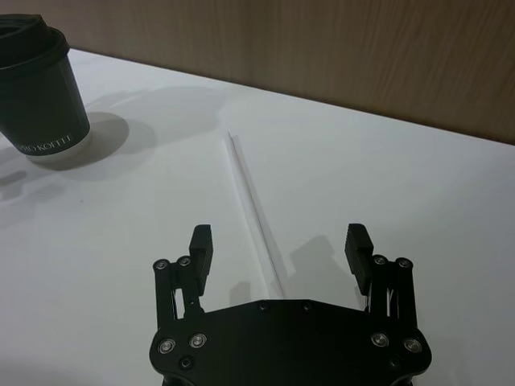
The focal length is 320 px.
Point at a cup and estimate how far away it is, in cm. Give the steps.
Location: (43, 120)
Edge pixels: (44, 22), (44, 162)
Span in the image = 162 − 22 = 140 px
Physical span ≈ 11.5 cm
Depth = focal length × physical span / span in the image = 320 × 11.5 / 140 = 26.3 cm
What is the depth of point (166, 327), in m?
0.11
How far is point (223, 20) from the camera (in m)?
0.34
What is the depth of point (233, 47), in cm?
36.0
